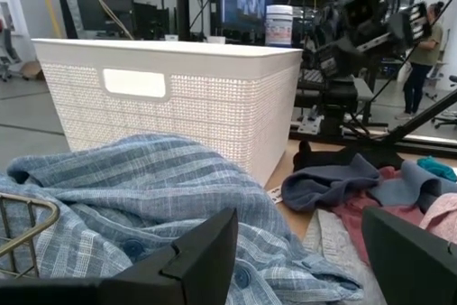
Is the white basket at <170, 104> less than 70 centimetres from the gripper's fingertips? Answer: yes
